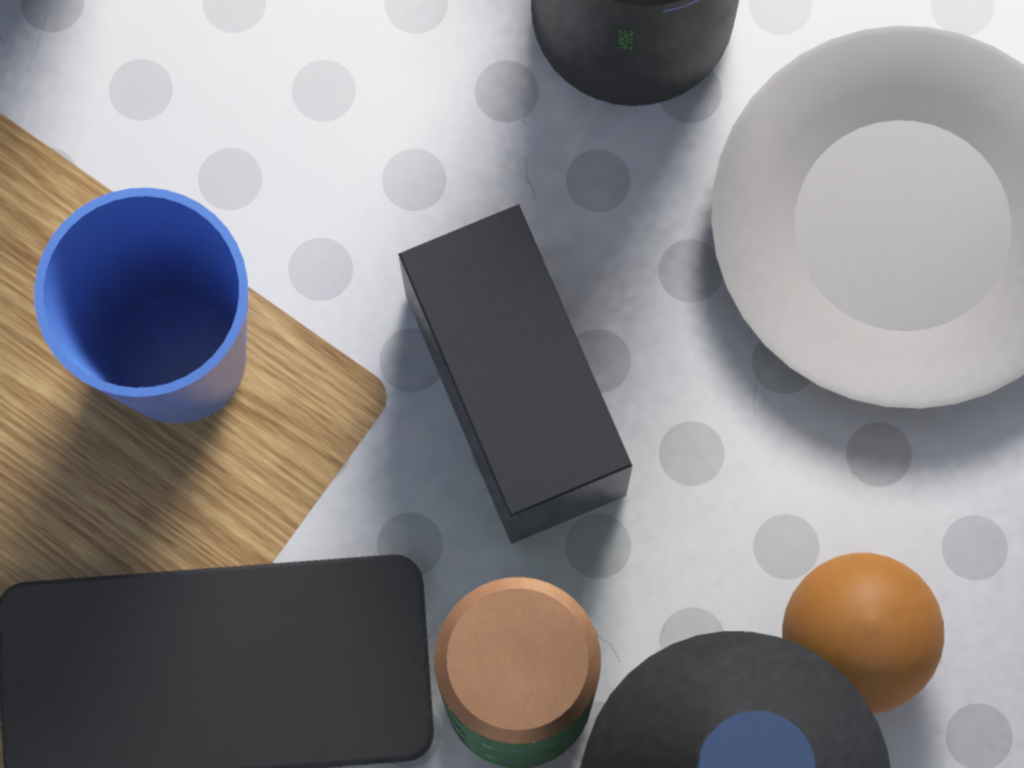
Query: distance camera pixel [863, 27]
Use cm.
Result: 115.3 cm
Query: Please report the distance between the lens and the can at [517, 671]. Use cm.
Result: 97.5 cm
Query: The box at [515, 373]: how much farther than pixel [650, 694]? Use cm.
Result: 19.9 cm
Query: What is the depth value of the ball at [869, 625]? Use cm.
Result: 105.4 cm
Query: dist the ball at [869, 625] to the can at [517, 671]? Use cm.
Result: 14.5 cm
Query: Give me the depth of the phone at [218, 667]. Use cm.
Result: 110.1 cm
